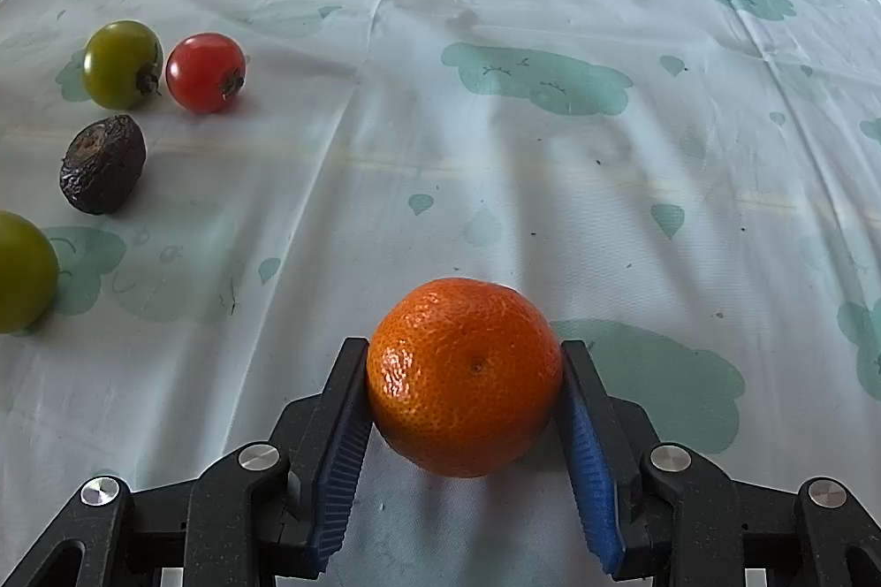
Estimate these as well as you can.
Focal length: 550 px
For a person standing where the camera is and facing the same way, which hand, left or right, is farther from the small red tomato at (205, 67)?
right
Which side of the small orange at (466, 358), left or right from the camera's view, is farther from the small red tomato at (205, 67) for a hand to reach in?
right
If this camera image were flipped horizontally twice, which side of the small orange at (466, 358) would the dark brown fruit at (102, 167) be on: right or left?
left
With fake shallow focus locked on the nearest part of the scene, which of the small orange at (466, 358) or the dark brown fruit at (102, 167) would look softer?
the dark brown fruit
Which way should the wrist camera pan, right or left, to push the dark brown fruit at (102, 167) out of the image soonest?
right
